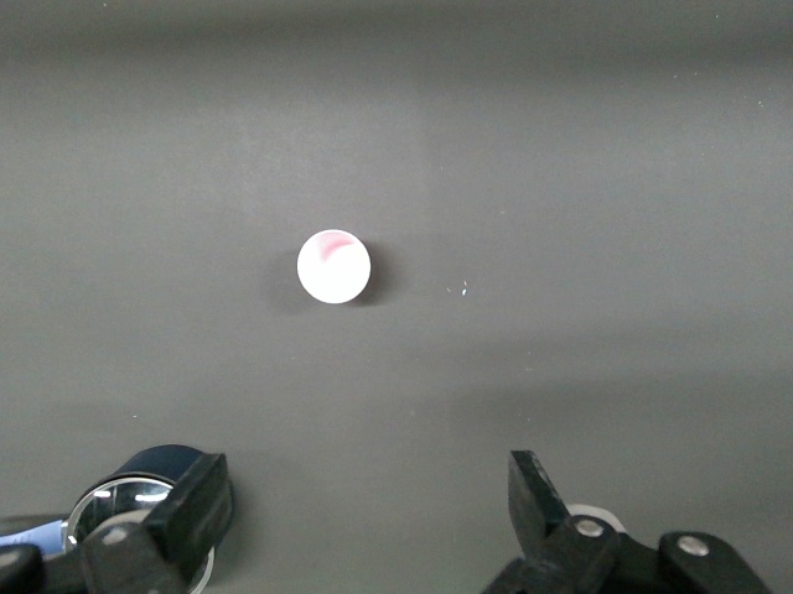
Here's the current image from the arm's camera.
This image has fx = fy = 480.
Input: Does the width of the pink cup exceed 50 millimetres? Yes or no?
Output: yes
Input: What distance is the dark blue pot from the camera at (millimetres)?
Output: around 553 millimetres
